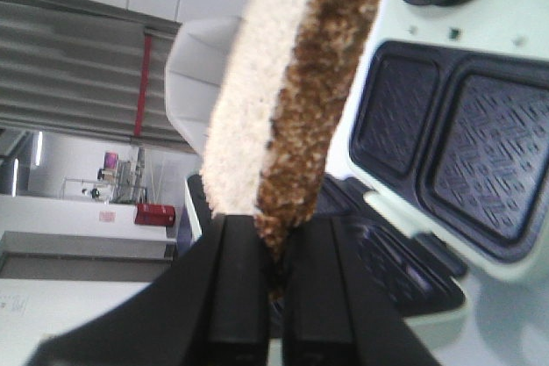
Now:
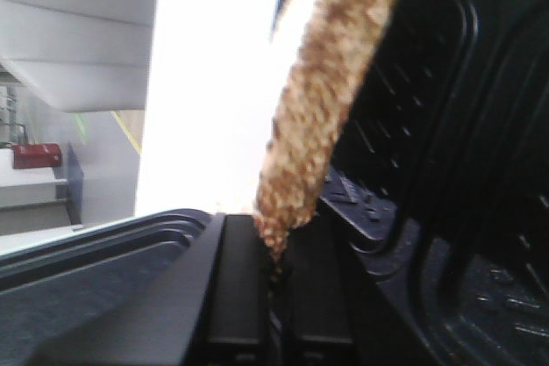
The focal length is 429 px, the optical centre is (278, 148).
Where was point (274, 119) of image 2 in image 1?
moved
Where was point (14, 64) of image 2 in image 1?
[178, 124]
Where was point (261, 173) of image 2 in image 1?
moved
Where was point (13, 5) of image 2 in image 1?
[184, 83]
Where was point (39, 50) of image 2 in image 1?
[196, 115]
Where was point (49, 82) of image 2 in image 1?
[199, 138]
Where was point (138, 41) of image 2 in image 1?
hidden
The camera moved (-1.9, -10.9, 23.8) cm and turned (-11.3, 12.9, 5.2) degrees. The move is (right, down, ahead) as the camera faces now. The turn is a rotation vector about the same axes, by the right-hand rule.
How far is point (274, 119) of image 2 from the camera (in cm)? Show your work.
Match in image 1: it moved, so can't triangulate
Estimated depth ≈ 10.1 cm
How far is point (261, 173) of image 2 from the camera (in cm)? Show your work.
Match in image 1: it moved, so can't triangulate
Estimated depth ≈ 10.4 cm
